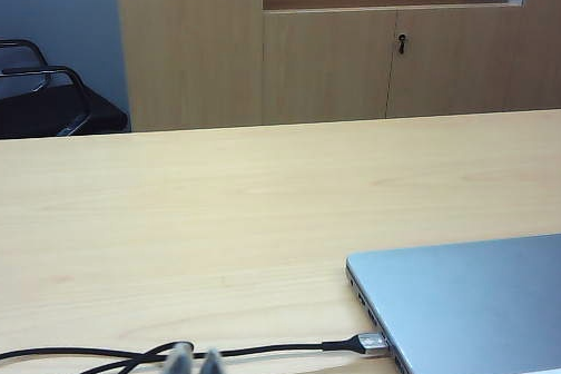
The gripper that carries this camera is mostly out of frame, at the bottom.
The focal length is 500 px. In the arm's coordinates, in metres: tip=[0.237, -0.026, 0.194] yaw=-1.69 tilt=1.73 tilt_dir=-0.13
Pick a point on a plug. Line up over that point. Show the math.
Plug: at (373, 344)
Where the gripper would land: below the picture
Gap right in the picture ≈ 0.084 m
Gap up in the picture ≈ 0.186 m
Picture right, in the arm's axes = (cos(yaw), sin(yaw)) = (cos(-1.69), sin(-1.69)) = (-0.119, -0.993)
Picture up, in the arm's axes = (-sin(yaw), cos(yaw)) = (0.993, -0.119)
Move = gap right * picture right + gap up * picture up = 0.084 * (-0.119, -0.993) + 0.186 * (0.993, -0.119) = (0.175, -0.106) m
New position = tip + move = (0.237, -0.026) + (0.175, -0.106) = (0.412, -0.132) m
Distance to move = sqrt(0.175^2 + (-0.106)^2) = 0.205 m
Lined up before moving (within 0.02 m)? 0.205 >= 0.02, so no
